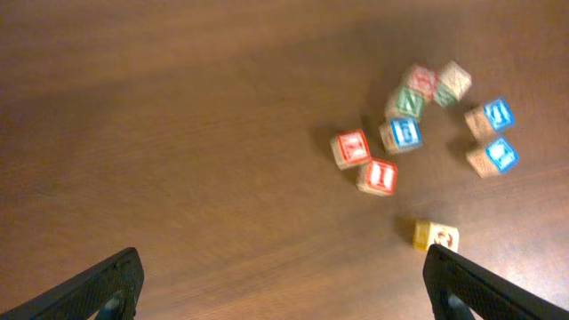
(1) Distance of point (524, 263) from the lens in m? No need to be exact. Reply in plain English.
Solution: Somewhere near 0.34 m.
(2) Between point (480, 22) and point (16, 129), what's the distance in m? No need to be exact. Reply in plain English.
Solution: Best guess: 0.60 m.
(3) How far from the camera would you say point (33, 238) is in m? No need to be exact. Reply in plain English.
Solution: It's roughly 0.31 m from the lens.
(4) Camera distance of point (480, 22) in m? No need to be exact. Reply in plain English.
Solution: I'd estimate 0.40 m.
(5) Compute the depth of point (260, 17) in camera coordinates. Give it in m. No need to be exact. Reply in plain English.
Solution: 0.37 m or so.
(6) Please tell me the depth of point (140, 50) as seen from the camera. Give it in m. No need to be exact. Reply in plain English.
Solution: Point (140, 50) sits about 0.36 m away.
(7) Looking at this photo, what's the depth of point (197, 100) in m? No need to be exact. Reply in plain English.
Solution: 0.35 m.
(8) Can you estimate how far point (260, 17) is from point (524, 263) in m? No need to be exact. Reply in plain English.
Solution: Roughly 0.44 m.
